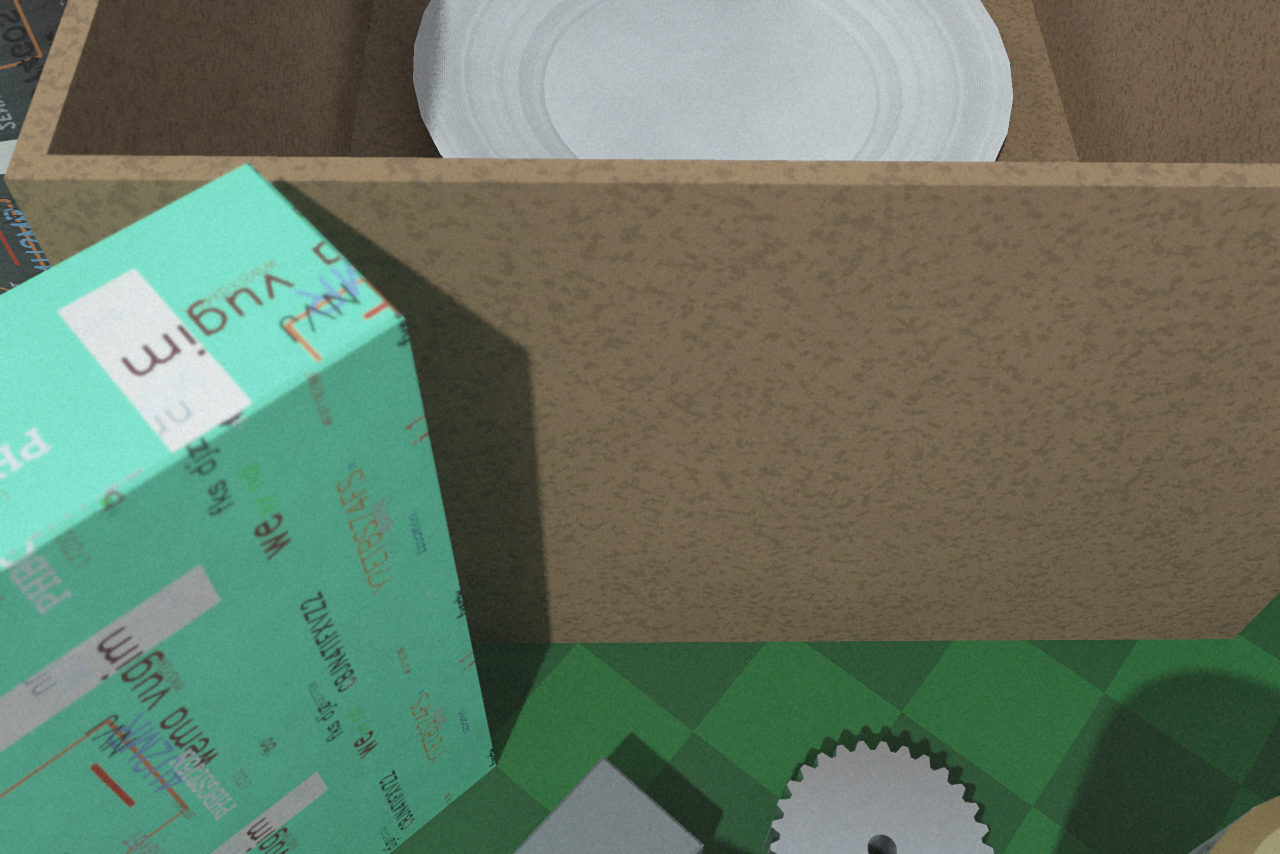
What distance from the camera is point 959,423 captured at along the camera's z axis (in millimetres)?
250

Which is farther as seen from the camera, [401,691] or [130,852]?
[401,691]

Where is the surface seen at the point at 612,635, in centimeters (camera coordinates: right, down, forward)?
(-0.7, 5.5, 33.0)

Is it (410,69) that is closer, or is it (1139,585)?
(1139,585)

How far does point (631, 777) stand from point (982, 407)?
0.437 ft

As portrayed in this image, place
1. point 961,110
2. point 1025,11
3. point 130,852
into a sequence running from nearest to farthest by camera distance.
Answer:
1. point 130,852
2. point 961,110
3. point 1025,11

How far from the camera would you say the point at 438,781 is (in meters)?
0.292

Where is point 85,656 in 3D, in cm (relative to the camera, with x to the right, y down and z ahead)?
(-7.3, 3.0, 16.6)

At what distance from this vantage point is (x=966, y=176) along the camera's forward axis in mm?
195

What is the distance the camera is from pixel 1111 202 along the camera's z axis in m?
0.198

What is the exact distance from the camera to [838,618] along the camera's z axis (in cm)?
32.4

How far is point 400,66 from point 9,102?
0.204 meters

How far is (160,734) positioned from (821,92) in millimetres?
331

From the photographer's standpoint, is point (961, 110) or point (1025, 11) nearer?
point (961, 110)

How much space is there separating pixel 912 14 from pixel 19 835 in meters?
0.393

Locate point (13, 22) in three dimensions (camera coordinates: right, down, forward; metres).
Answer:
(-0.125, -0.080, 0.251)

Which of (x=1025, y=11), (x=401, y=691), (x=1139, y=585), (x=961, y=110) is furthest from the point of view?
(x=1025, y=11)

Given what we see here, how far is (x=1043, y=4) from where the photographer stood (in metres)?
0.470

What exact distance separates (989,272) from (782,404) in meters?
0.049

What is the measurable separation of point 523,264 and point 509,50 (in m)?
0.261

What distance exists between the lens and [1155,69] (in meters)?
0.375

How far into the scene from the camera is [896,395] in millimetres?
241

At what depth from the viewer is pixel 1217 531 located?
0.289m
